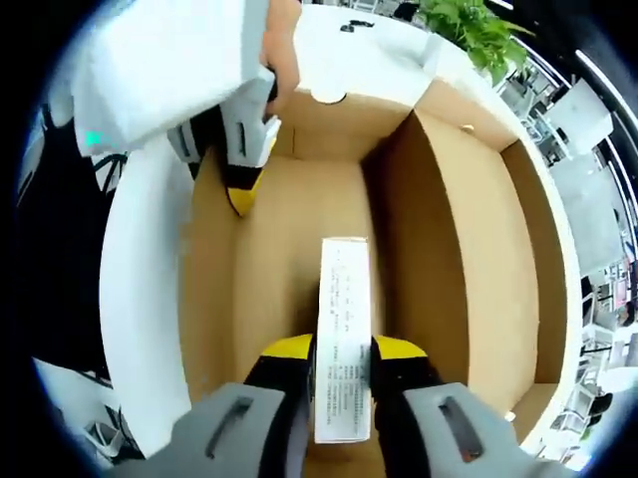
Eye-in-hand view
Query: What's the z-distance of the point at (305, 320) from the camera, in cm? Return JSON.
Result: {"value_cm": 16.9}
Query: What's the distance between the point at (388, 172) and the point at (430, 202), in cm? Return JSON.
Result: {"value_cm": 7.5}
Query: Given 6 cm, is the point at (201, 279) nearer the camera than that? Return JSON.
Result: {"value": false}
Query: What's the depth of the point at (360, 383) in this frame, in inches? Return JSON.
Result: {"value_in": 3.4}
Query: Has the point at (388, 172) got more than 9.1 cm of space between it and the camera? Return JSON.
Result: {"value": true}
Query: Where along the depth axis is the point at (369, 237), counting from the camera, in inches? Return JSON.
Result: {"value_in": 8.0}
